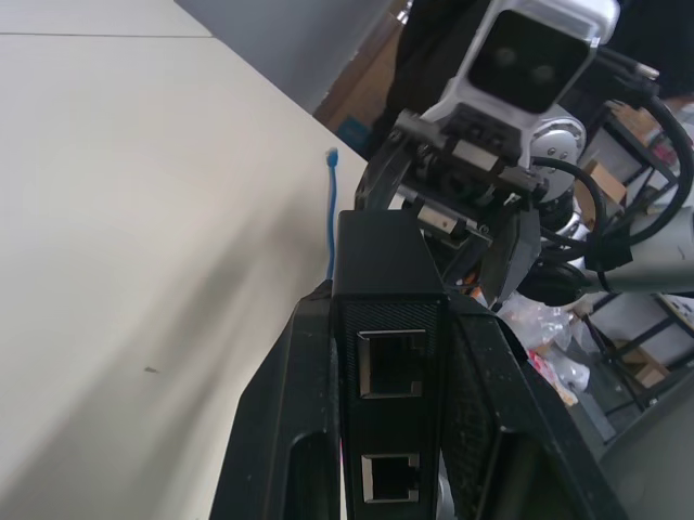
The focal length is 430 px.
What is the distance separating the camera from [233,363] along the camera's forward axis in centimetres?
23.4

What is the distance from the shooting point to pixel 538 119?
0.589 ft

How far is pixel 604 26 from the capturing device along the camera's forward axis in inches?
5.99

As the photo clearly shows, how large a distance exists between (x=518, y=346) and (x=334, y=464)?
1.42 inches

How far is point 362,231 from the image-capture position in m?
0.104

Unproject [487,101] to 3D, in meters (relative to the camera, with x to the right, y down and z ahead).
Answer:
(0.059, -0.068, 0.180)

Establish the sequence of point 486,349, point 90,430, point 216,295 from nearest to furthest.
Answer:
point 486,349 < point 90,430 < point 216,295

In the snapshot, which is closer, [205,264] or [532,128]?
[532,128]

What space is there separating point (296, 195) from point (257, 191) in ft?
0.173

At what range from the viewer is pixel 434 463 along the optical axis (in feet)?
0.266

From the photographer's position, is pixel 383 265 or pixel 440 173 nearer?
pixel 383 265

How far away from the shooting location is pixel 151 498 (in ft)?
0.542

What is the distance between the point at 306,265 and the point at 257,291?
0.070 metres

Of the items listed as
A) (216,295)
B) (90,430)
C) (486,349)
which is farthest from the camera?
(216,295)

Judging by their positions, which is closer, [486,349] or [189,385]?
[486,349]

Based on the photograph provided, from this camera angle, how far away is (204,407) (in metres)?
0.204

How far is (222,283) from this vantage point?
10.64 inches

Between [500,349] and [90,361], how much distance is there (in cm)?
18.0

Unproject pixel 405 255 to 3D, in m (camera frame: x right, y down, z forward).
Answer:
(0.012, -0.001, 0.089)

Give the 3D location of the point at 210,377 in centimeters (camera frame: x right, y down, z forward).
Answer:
(-7.0, 5.9, 21.8)

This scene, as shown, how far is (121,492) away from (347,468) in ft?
0.410

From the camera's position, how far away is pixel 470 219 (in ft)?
0.637

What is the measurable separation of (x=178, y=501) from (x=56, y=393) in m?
0.064
